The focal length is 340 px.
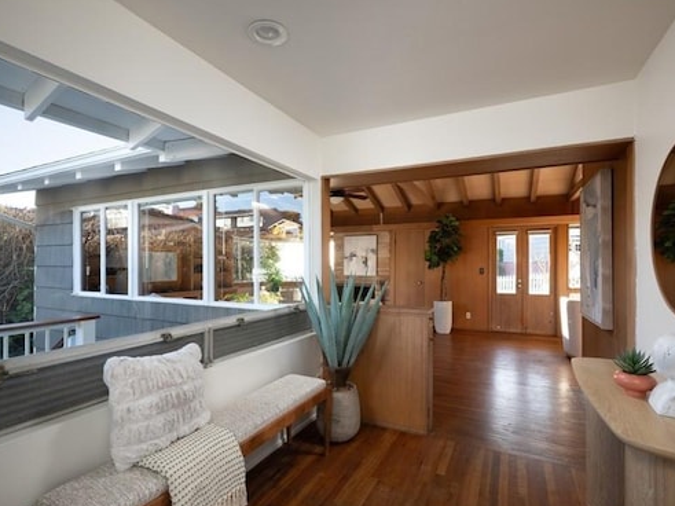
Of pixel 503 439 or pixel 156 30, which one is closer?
pixel 156 30

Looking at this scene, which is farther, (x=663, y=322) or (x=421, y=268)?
(x=421, y=268)

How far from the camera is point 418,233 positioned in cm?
738

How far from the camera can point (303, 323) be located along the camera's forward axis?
3.04m

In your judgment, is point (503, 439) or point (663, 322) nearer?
point (663, 322)

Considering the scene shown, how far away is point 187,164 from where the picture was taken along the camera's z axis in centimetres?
386

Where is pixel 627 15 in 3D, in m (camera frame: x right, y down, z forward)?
(1.35, -1.10, 1.65)

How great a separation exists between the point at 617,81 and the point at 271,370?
3.02 meters

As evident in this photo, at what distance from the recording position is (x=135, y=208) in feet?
13.4

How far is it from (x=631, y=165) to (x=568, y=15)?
44.8 inches

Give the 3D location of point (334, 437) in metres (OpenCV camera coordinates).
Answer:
(-0.02, 1.42, 2.59)

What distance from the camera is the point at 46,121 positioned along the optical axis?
93.8 inches

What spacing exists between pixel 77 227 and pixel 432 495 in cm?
400

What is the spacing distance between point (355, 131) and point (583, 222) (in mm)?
2469

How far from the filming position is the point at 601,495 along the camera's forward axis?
5.98 feet

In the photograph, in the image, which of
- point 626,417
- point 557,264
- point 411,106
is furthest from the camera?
point 557,264

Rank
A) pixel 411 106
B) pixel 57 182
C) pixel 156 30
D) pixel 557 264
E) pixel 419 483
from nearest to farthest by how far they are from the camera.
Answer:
pixel 156 30
pixel 419 483
pixel 411 106
pixel 57 182
pixel 557 264

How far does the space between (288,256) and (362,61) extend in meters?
1.87

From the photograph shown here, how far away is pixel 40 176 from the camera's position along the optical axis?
102 inches

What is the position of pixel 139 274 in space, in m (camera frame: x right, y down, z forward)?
(-2.30, 0.26, 3.98)

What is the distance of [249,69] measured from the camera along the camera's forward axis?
2.10 m

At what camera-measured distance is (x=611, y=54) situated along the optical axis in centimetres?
194

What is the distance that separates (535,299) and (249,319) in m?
5.96
